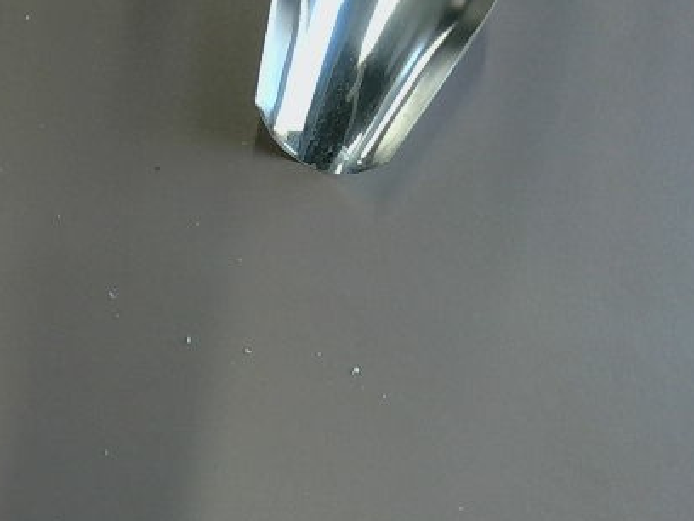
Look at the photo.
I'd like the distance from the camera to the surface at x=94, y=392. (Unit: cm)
36.2 cm
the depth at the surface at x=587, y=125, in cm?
38.1 cm
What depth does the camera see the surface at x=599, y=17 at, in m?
0.385 m
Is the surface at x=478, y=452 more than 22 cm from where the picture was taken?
Yep
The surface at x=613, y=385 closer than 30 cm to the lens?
Nope
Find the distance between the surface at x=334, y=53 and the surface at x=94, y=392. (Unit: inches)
7.6 in
